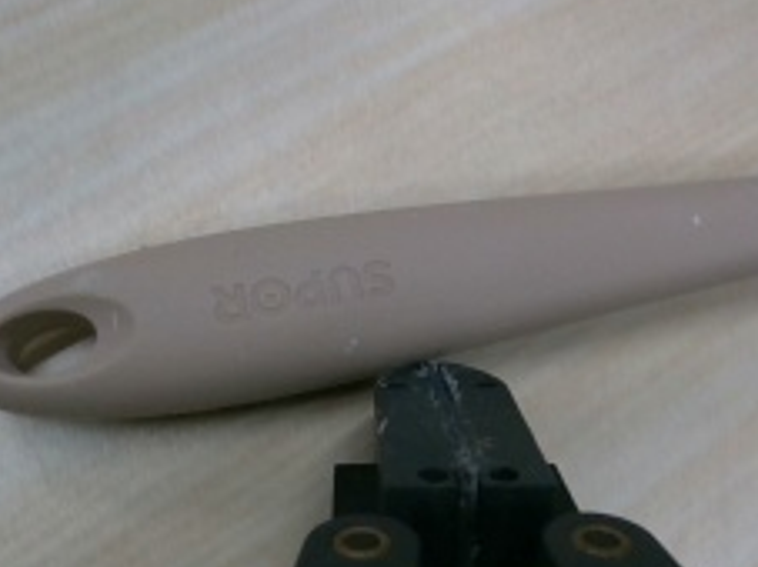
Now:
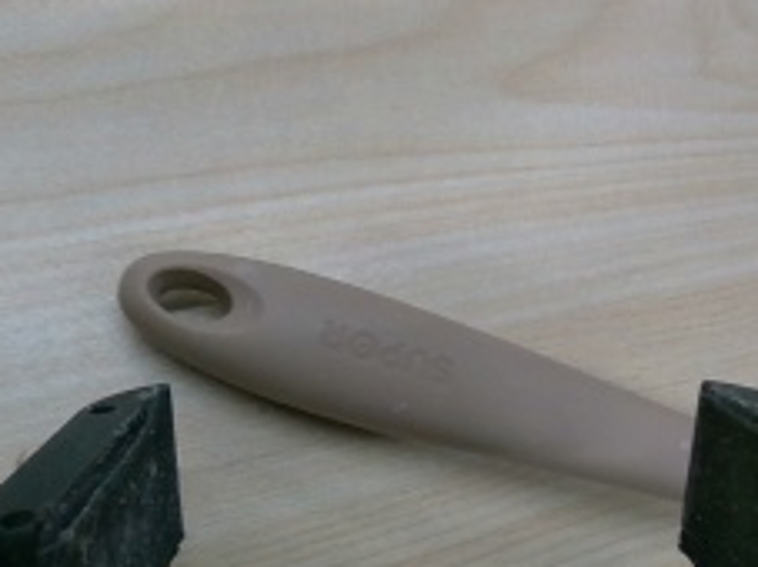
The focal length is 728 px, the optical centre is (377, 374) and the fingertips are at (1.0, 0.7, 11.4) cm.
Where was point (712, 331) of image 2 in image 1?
[659, 8]
